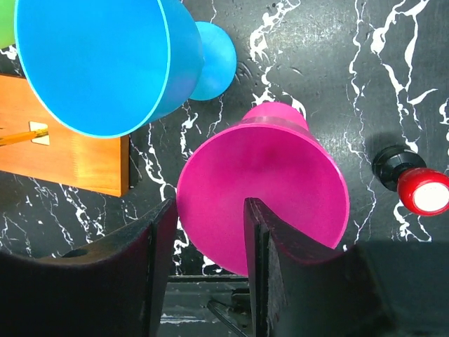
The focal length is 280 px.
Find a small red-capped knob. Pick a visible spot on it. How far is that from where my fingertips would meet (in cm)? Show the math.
Where the fingertips would meet: pixel (209, 202), depth ≈ 14.9 cm
Small red-capped knob: pixel (423, 187), depth ≈ 20.0 cm
Ahead = object depth − fingertip depth = 20.0 − 14.9 = 5.1 cm
Right of the fingertips ≈ 15.4 cm
Down from the fingertips ≈ -0.5 cm
Total distance = √(ahead² + right² + down²) = √(5.1² + 15.4² + (-0.5)²) = 16.2 cm
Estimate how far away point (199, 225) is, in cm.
15.4
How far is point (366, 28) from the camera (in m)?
0.239
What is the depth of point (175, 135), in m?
0.308
